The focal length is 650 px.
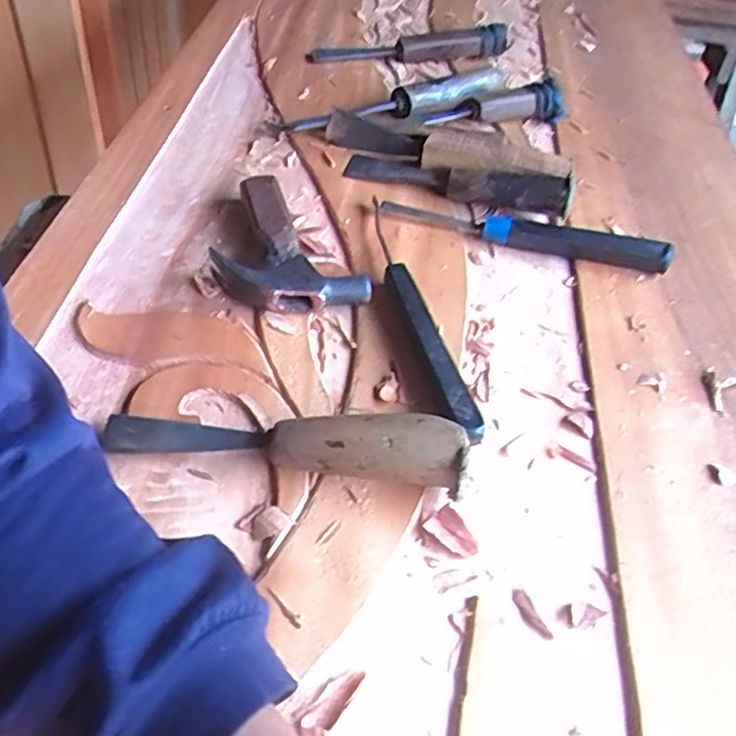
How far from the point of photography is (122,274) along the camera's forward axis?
0.470 metres

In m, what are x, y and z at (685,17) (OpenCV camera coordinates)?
(0.497, -0.548, 1.020)

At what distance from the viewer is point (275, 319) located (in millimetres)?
447

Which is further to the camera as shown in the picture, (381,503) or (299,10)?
(299,10)

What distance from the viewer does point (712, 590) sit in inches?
13.54

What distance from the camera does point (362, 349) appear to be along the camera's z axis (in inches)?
17.27

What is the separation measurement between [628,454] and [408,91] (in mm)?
403

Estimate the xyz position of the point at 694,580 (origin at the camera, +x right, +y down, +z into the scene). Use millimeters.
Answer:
(173, 113, 346)

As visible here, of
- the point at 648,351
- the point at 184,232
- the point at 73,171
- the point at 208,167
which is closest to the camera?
the point at 648,351

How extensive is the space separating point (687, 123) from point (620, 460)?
0.479 m

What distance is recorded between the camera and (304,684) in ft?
0.987

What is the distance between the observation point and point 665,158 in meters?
0.615

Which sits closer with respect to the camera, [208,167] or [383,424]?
[383,424]

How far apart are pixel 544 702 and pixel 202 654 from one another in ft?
0.543

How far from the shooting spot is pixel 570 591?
1.122 feet

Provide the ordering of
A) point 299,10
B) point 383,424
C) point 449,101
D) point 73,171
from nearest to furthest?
point 383,424 → point 449,101 → point 299,10 → point 73,171

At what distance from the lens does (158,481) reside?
1.200 ft

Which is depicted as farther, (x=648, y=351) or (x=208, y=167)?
(x=208, y=167)

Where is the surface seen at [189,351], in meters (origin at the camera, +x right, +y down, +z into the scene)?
(-0.117, -0.011, 0.426)

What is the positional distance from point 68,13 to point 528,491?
1.309 m

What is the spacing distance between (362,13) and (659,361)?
0.600 metres

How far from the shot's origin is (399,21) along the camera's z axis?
2.574 feet

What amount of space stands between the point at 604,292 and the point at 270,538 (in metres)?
0.312
